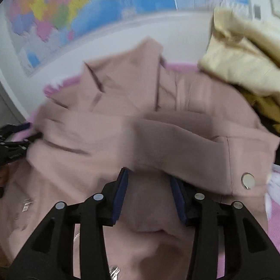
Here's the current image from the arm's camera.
Prompt: Between the spot at x=181, y=171 and the spot at x=102, y=64, which is further from where the shot was taken?
Response: My answer is the spot at x=102, y=64.

Prompt: Any idea how far the spot at x=163, y=74 is from the spot at x=85, y=222, in inches?
Response: 7.2 inches or so.

Prompt: Tell me the distance between the camera and the spot at x=109, y=71. Answer in inches.
Response: Maybe 8.9 inches.

